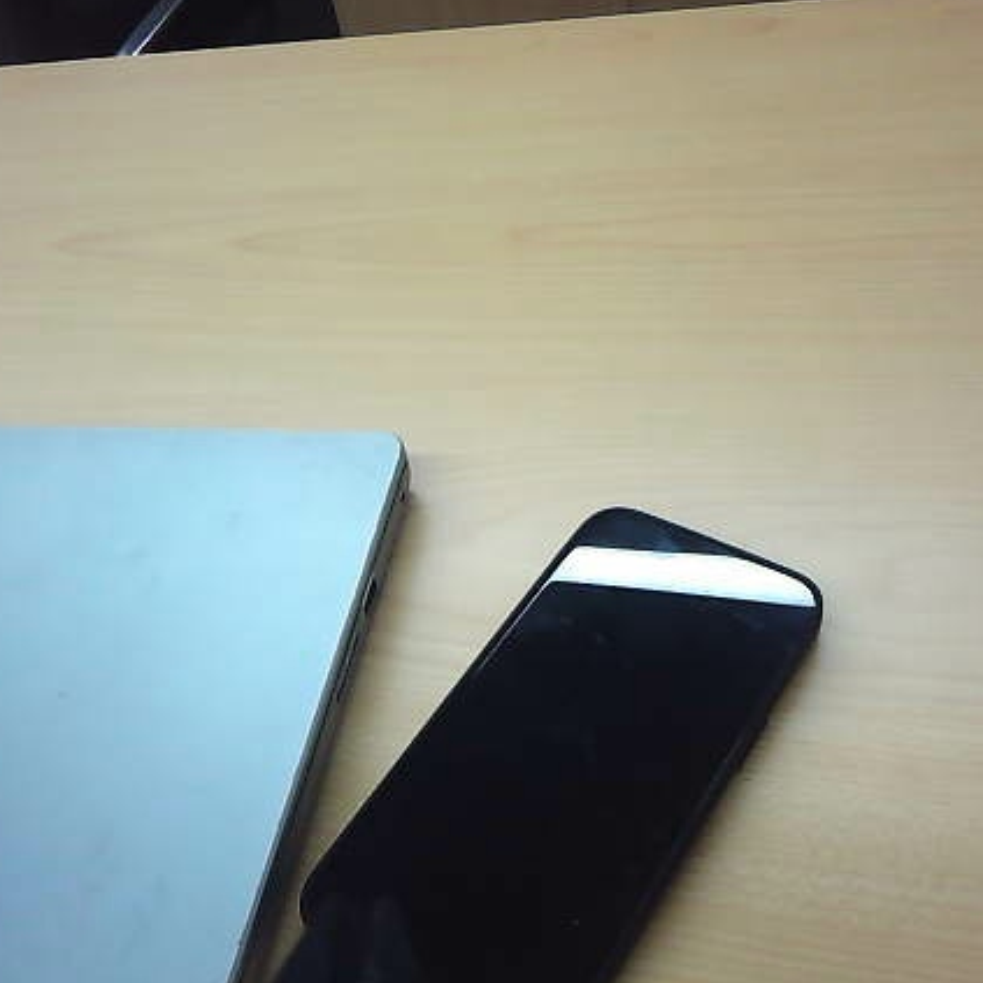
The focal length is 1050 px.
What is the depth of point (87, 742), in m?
0.309
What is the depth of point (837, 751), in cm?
28.8
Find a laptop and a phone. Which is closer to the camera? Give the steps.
Laptop: pixel (26, 668), depth ≈ 33.2 cm
Phone: pixel (528, 828), depth ≈ 27.8 cm
Comparison: 27.8 < 33.2
Closer: phone
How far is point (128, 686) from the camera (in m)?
0.320
